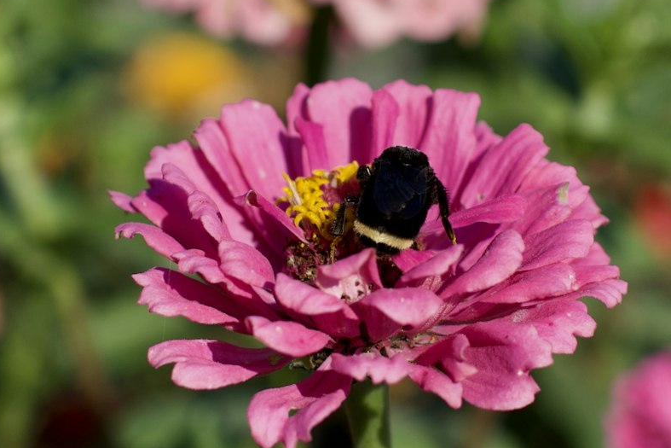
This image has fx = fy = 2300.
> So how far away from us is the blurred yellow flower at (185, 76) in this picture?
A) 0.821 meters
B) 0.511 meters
A) 0.821 meters
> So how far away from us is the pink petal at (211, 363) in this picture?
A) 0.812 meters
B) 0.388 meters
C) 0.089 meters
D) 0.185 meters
B) 0.388 meters
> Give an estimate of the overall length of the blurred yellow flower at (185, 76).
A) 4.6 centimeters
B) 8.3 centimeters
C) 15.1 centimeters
A) 4.6 centimeters
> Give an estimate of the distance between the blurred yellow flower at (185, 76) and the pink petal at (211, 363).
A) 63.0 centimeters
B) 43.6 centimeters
B) 43.6 centimeters
